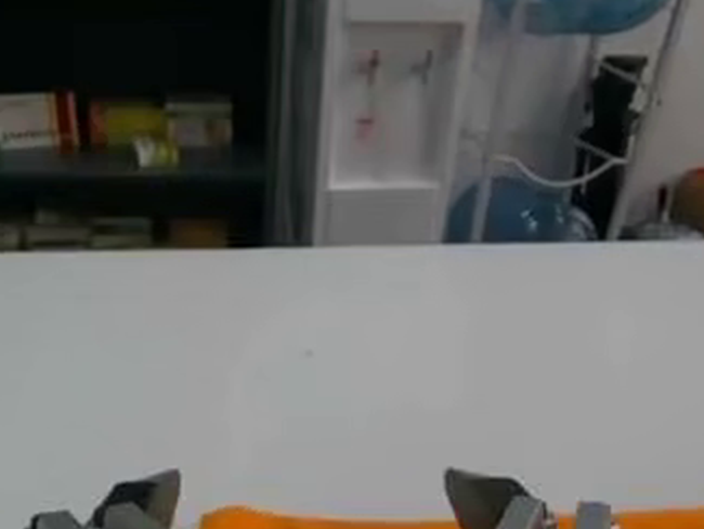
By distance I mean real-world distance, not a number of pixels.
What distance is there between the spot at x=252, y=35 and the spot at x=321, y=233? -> The spot at x=252, y=35 and the spot at x=321, y=233 sit about 0.47m from each other.
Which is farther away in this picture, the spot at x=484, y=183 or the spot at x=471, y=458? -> Of the spot at x=484, y=183 and the spot at x=471, y=458, the one sitting further away is the spot at x=484, y=183.
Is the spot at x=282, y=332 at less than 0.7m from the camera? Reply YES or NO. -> YES.
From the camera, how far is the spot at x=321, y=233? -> The camera sees the spot at x=321, y=233 at a depth of 1.47m.
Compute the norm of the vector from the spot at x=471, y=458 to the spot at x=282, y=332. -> The spot at x=471, y=458 and the spot at x=282, y=332 sit about 0.13m from each other.
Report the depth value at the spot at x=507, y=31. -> The distance from the camera to the spot at x=507, y=31 is 1.44m.
